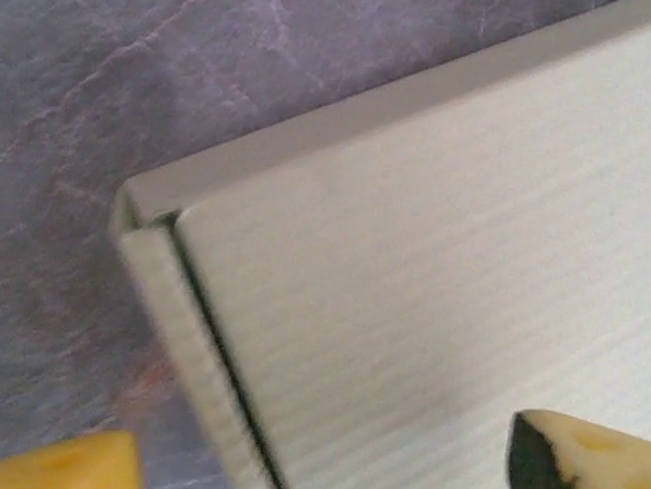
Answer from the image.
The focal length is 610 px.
depth reading for the surface at (306, 93): 124mm
depth reading for the surface at (634, 204): 105mm
depth reading for the box seen at (508, 293): 99mm
depth reading for the surface at (420, 434): 99mm
depth reading for the surface at (77, 374): 120mm
depth reading for the surface at (39, 320): 115mm
sensor-to-surface at (637, 111) distance: 102mm
